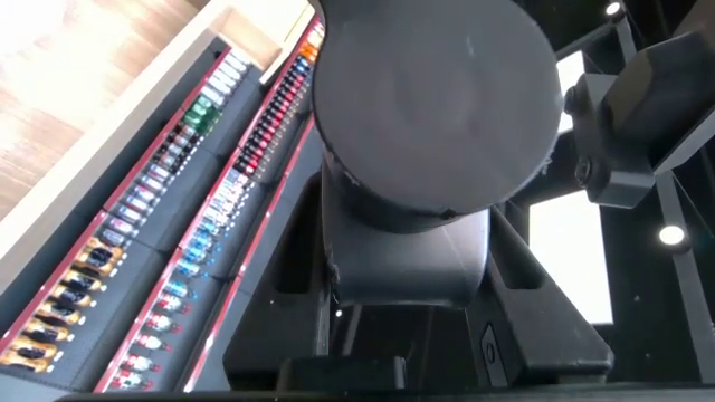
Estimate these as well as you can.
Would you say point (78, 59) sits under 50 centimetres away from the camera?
no
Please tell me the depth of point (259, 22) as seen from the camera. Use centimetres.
97.3 centimetres
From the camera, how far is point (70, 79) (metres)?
0.695 metres
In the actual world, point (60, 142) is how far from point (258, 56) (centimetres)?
56.1 centimetres
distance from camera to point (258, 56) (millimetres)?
1042 millimetres
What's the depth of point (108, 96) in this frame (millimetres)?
734 millimetres
